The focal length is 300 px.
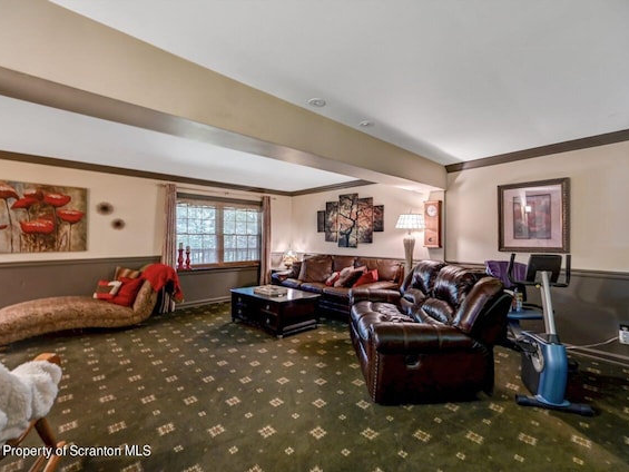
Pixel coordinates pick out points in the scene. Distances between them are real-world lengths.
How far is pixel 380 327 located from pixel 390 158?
84.4 inches

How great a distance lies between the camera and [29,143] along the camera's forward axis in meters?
3.66

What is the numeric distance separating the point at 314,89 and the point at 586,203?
3383 mm

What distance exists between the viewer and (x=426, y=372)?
2354mm

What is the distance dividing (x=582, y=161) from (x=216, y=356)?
4.71 meters

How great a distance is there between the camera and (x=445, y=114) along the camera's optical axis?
9.09 ft

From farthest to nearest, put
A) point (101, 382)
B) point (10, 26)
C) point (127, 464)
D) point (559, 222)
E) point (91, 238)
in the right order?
point (91, 238), point (559, 222), point (101, 382), point (127, 464), point (10, 26)

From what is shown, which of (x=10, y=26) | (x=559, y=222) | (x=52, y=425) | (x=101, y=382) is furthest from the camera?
(x=559, y=222)

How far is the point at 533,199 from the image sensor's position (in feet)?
12.4

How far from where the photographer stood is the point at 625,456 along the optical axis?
5.96 ft

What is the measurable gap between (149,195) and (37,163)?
4.86ft

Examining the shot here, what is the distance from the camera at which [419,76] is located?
2145 millimetres

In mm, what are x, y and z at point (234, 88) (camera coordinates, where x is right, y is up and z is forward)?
(-603, 1111, 2235)

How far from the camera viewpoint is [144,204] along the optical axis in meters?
5.16

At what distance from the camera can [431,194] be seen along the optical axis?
4773mm

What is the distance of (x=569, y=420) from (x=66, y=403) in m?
3.82

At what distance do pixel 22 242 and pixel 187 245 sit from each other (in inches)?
89.6

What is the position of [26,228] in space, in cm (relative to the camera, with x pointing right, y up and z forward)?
(-403, 10, 415)

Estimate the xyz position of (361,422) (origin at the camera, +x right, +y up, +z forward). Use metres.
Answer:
(0.33, -1.33, 2.12)

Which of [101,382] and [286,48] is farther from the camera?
[101,382]

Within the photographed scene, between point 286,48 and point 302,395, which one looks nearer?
point 286,48

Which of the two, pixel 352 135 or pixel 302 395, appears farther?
pixel 352 135

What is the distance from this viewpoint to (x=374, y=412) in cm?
225
